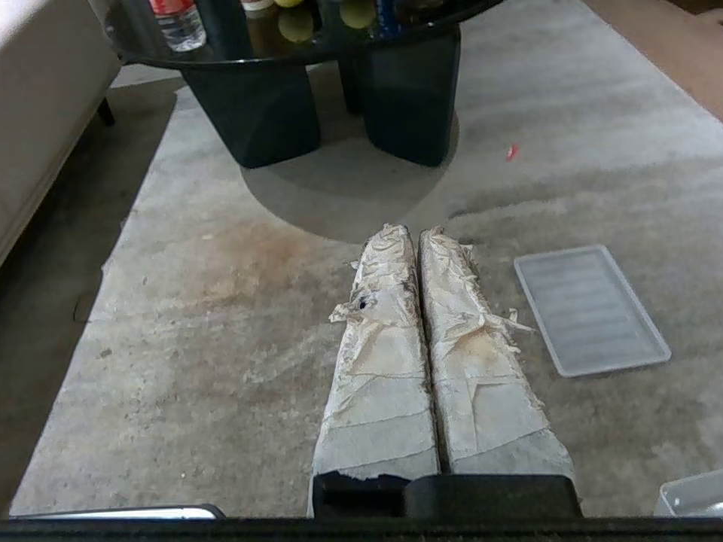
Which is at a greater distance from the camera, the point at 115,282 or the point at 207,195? the point at 207,195
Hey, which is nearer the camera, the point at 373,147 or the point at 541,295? the point at 541,295
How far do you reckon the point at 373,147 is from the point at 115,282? 0.73 metres
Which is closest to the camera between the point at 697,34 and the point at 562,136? the point at 562,136
